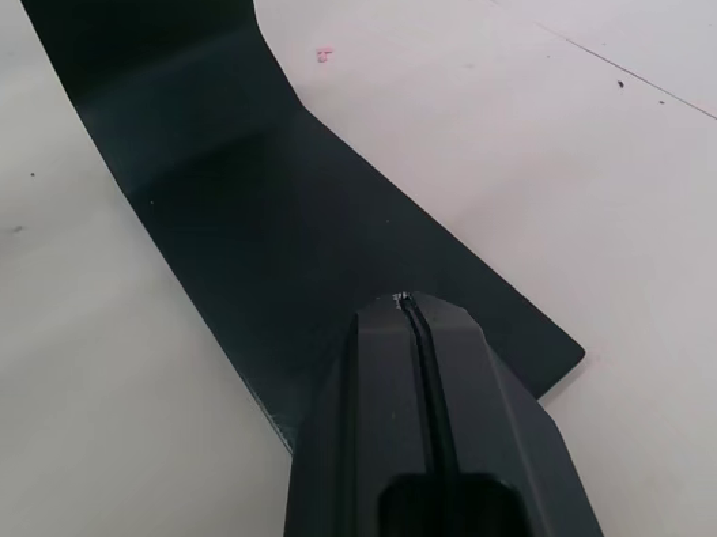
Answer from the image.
Operator: Say the depth of the spot at pixel (415, 264).
[A] 0.122m
[B] 0.079m
Robot: [A] 0.122m
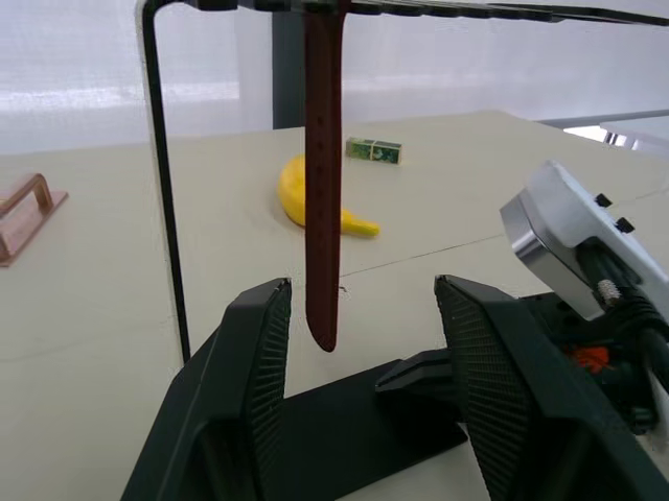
Operator: Say the depth of the spot at pixel (524, 228).
[A] 0.080m
[B] 0.130m
Robot: [B] 0.130m
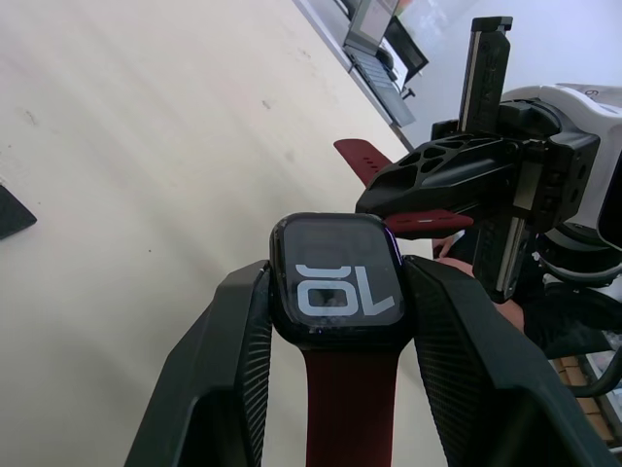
Operator: Say the depth of the spot at pixel (46, 236).
[A] 0.136m
[B] 0.281m
[C] 0.583m
Robot: [A] 0.136m
